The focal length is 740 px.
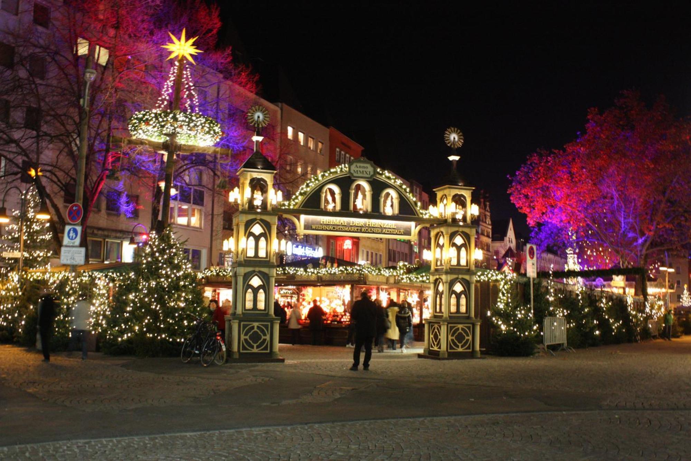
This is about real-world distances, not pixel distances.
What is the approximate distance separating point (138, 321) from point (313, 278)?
377 inches

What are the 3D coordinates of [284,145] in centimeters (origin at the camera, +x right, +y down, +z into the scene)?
(-334, -470, 4103)

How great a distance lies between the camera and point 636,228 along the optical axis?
37.9 meters

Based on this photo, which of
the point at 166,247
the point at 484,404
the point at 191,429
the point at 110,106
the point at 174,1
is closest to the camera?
the point at 191,429

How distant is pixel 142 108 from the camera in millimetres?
29266

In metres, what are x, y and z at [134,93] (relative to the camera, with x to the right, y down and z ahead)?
(-8.21, -5.30, 28.94)

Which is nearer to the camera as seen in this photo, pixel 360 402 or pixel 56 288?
pixel 360 402

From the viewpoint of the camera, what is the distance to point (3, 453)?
24.5ft

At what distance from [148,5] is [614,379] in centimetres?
2229

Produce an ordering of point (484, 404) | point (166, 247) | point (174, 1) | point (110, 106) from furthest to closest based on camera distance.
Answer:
point (174, 1)
point (110, 106)
point (166, 247)
point (484, 404)

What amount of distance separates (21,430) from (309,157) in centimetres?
5334

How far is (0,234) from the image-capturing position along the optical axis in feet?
107

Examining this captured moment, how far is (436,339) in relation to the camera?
66.9 feet

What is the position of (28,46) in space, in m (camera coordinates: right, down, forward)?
(-11.67, -6.76, 27.42)

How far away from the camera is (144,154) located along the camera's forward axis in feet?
98.4

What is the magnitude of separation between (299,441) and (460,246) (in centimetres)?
1280

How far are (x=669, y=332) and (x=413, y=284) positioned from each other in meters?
14.9

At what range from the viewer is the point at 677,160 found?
35.2 m

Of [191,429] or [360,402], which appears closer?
[191,429]

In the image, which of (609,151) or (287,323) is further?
(609,151)

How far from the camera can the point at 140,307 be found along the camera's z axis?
18.9m

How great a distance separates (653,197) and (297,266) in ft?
59.7

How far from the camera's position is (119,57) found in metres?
27.5
